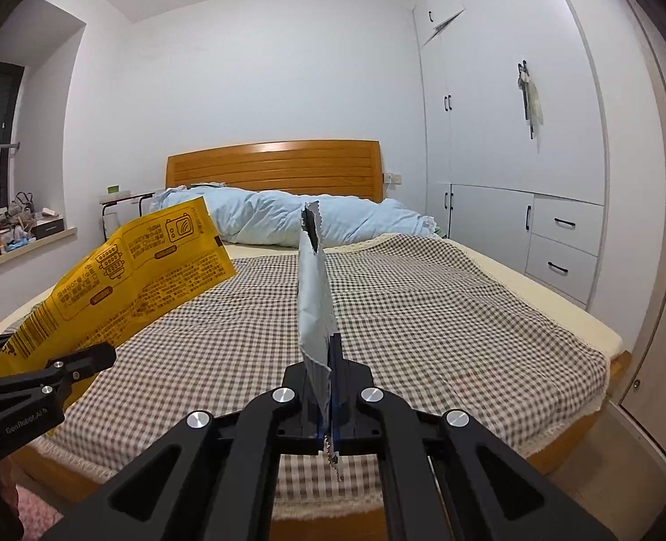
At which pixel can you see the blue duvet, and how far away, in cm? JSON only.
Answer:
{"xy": [267, 218], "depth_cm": 107.3}

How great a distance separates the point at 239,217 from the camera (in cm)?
115.8

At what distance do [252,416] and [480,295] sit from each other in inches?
25.44

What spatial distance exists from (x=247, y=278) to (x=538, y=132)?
139.8cm

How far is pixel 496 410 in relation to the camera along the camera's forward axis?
265 mm

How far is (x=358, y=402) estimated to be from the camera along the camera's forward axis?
0.072m

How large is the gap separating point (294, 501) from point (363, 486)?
7.2 centimetres

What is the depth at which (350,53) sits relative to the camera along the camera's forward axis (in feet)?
6.040

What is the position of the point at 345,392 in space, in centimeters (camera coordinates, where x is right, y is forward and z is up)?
(0.4, 7.8, -3.7)

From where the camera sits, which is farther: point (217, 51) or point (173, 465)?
point (217, 51)

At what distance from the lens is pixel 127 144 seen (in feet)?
5.697

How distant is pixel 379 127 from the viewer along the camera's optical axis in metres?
2.069

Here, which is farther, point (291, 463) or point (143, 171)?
point (143, 171)

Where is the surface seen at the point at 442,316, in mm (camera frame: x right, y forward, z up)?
(224, 521, -93)

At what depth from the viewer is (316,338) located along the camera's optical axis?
0.245 ft

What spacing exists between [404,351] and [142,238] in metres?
0.392

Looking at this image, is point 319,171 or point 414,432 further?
point 319,171

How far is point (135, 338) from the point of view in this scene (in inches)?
16.05
